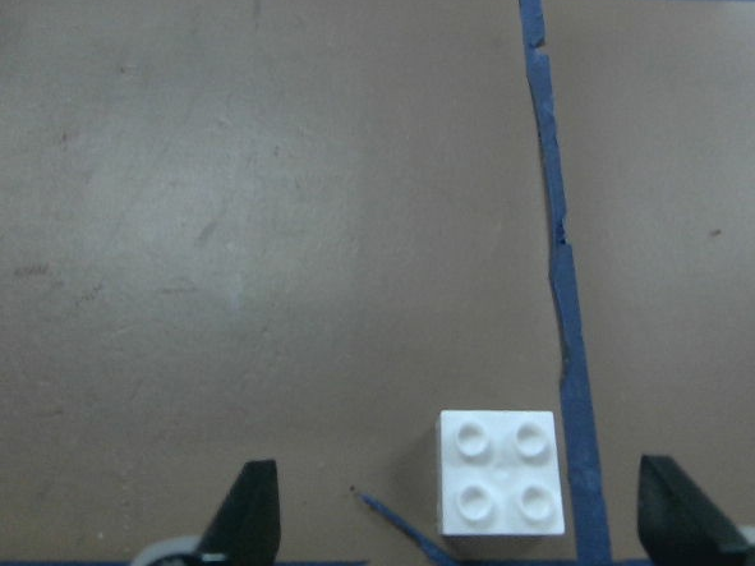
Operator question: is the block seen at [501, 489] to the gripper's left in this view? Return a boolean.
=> false
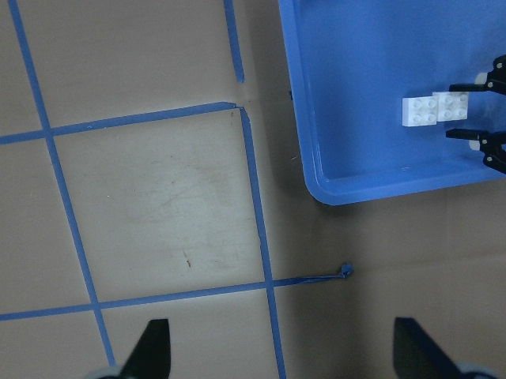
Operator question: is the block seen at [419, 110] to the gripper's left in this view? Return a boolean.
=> false
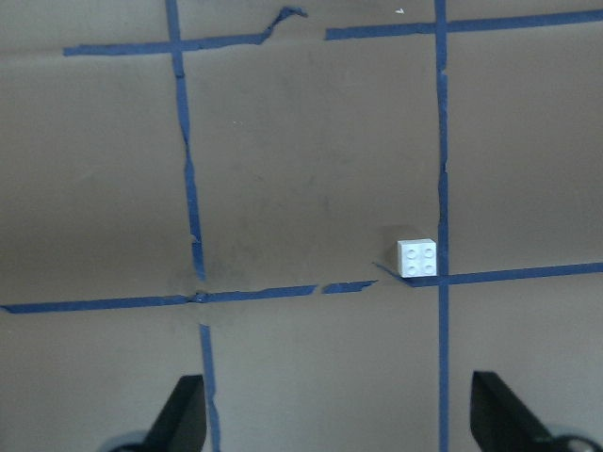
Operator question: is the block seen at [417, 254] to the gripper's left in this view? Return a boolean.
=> false
